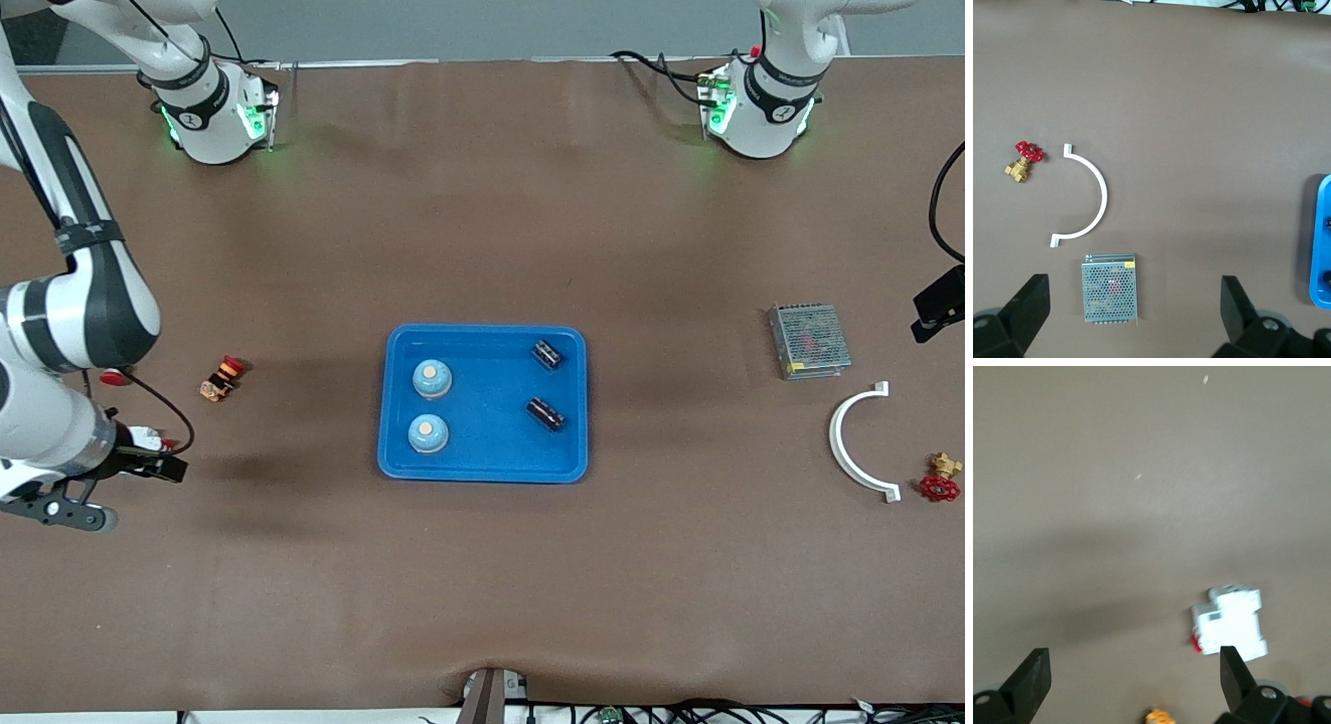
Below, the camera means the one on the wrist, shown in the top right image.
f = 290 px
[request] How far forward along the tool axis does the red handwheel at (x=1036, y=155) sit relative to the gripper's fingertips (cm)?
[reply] That'd be 37.7 cm.
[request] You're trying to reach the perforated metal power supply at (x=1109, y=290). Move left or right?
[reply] From what I can see, left.
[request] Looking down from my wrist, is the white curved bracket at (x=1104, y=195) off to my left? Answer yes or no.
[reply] yes
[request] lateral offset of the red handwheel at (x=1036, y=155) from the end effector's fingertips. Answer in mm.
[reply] Close to 205 mm to the left.
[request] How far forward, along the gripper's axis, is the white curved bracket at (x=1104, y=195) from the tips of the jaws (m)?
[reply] 0.385 m from the fingertips.
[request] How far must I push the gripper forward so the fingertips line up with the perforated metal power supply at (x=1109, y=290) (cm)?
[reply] That'd be 36.0 cm.
